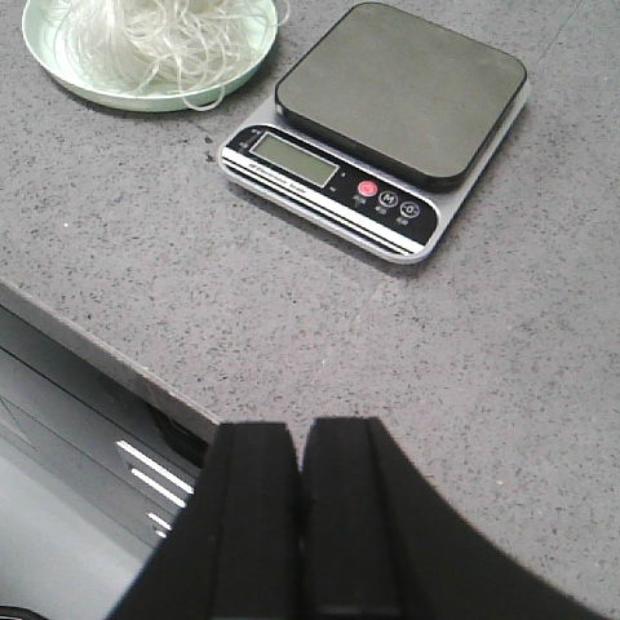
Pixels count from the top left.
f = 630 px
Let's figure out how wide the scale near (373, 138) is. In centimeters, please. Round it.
I'd put it at 14 cm.
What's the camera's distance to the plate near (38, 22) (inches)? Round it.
Looks like 18 in.
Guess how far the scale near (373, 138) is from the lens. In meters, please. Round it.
0.40 m from the camera.
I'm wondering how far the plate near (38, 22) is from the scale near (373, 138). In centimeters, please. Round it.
About 26 cm.
